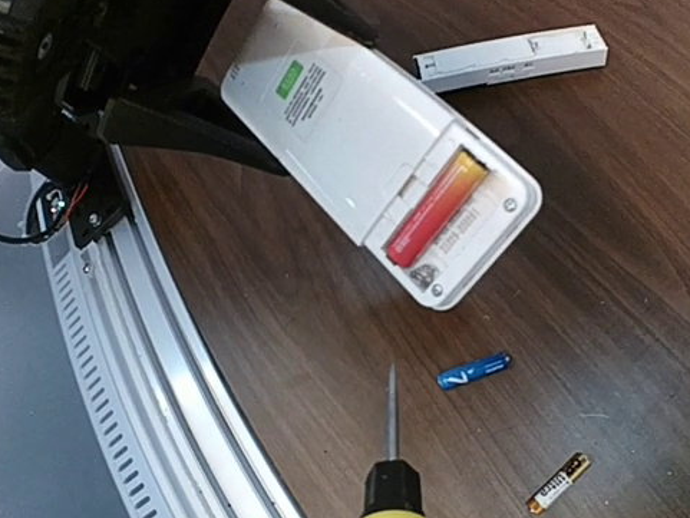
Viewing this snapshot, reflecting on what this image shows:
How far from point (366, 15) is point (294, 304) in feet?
0.936

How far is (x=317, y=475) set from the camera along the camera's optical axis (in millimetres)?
285

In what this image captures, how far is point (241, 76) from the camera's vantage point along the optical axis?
19.1 centimetres

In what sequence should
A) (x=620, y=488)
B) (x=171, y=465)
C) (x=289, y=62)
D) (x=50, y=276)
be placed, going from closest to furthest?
(x=289, y=62) < (x=620, y=488) < (x=171, y=465) < (x=50, y=276)

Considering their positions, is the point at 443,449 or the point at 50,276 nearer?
the point at 443,449

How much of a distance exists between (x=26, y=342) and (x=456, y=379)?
0.411 m

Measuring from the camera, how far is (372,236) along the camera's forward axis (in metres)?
0.162

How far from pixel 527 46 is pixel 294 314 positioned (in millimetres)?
265

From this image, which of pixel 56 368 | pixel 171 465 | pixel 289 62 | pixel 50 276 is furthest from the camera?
pixel 50 276

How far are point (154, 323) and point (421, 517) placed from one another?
0.327 m

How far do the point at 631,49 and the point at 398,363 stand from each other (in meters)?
0.315

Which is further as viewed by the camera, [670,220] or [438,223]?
[670,220]

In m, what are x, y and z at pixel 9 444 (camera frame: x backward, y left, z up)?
(-0.379, 0.336, -0.174)

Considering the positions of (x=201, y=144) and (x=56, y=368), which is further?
(x=56, y=368)

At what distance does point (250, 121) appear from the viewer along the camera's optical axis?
190 millimetres

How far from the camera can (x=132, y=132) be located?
0.171m

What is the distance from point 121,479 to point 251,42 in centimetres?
32.3

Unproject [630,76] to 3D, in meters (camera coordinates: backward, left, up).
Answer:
(-0.319, -0.220, 0.147)

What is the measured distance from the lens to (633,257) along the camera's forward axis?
27.2 centimetres

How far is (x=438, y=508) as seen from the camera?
10.02 inches

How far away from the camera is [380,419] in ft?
0.940

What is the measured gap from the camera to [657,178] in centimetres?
28.4

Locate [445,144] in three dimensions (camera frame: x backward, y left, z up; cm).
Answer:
(-14.4, -3.0, 3.5)
